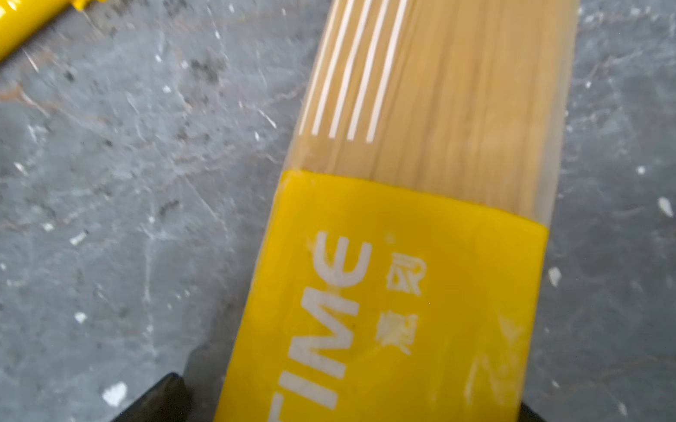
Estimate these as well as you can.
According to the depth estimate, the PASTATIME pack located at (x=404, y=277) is 7.3 centimetres from the camera.
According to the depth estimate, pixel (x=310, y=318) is 7.1 centimetres from the camera.
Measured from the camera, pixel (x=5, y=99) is 11.1 centimetres away.
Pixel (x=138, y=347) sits 9.6 centimetres from the camera.
